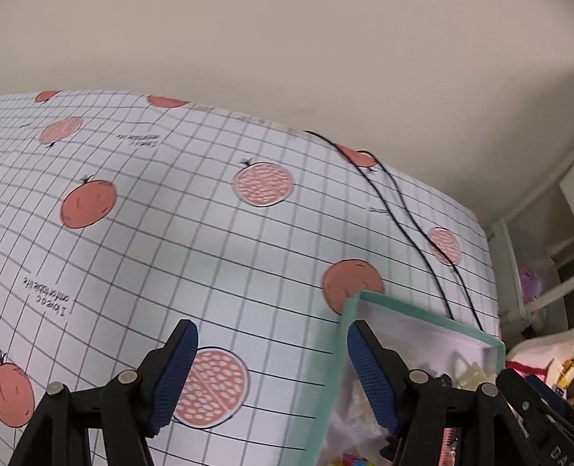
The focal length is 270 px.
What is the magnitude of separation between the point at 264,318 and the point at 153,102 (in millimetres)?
331

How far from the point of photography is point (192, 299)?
20.4 cm

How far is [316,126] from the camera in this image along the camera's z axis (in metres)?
0.40

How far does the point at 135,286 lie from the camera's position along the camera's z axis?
0.19 m

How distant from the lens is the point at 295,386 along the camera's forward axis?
18.7 centimetres

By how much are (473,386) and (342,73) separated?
417mm

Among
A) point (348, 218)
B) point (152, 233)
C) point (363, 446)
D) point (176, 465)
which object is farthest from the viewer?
point (348, 218)

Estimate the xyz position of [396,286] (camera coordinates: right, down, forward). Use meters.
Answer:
(0.118, 0.055, 0.264)

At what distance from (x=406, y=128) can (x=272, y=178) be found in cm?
24.1

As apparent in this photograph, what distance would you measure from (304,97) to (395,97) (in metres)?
0.14

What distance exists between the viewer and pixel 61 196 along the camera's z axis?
0.703 feet

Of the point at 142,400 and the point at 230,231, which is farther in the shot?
the point at 230,231

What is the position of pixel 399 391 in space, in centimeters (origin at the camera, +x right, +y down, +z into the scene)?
(3.3, 4.5, 6.2)

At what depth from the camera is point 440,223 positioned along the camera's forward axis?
1.127 ft

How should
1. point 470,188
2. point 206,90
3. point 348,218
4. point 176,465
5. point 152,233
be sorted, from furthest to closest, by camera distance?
point 470,188
point 206,90
point 348,218
point 152,233
point 176,465

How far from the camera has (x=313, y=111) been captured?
1.251 ft

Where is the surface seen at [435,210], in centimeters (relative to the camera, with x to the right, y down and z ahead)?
(22.3, -3.8, 35.6)

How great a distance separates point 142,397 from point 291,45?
39.6cm

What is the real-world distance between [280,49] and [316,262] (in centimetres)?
29.3

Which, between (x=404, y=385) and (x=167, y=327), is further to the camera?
(x=167, y=327)

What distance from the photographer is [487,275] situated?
0.32 meters

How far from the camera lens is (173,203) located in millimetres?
246

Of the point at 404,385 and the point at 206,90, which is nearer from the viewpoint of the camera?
the point at 404,385
